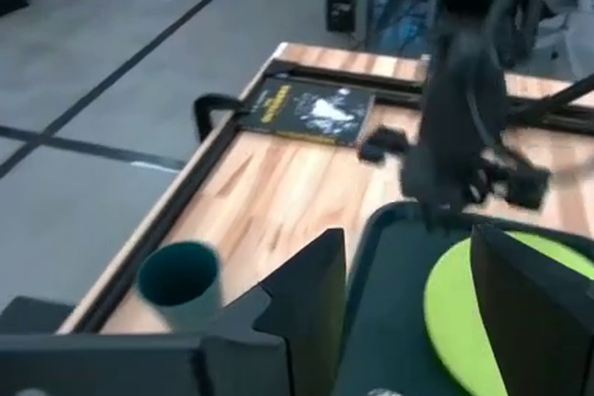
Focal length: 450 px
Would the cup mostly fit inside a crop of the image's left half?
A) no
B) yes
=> B
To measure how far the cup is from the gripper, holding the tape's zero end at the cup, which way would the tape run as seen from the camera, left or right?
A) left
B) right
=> B
